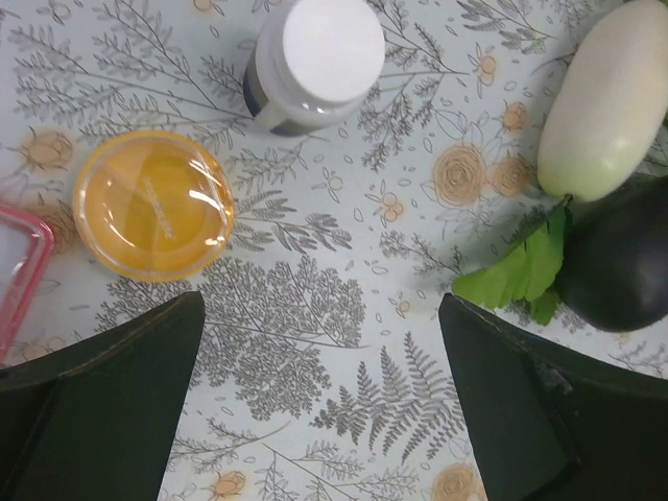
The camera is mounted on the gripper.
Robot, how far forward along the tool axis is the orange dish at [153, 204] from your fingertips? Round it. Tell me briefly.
Still 7 centimeters.

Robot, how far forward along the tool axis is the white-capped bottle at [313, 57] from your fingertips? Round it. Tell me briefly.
Still 6 centimeters.

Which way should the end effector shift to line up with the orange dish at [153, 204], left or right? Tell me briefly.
That's left.

